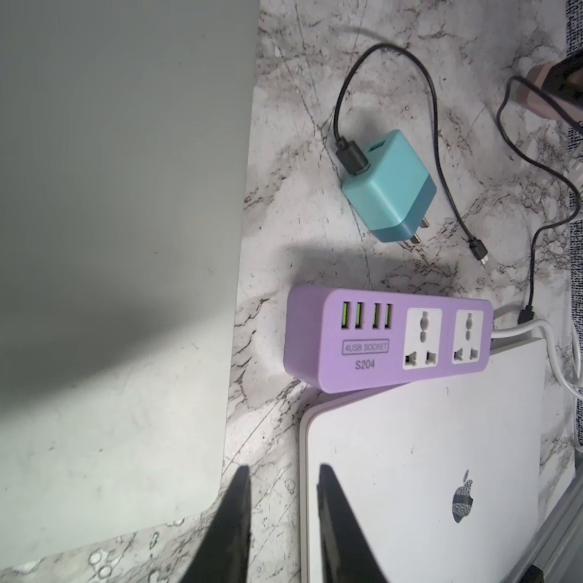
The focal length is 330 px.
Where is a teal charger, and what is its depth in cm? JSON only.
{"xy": [391, 191], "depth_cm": 17.7}
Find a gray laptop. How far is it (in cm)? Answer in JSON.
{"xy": [22, 215], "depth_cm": 10.4}
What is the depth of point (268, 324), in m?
0.170
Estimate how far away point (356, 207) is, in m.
0.190
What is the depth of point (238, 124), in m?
0.140
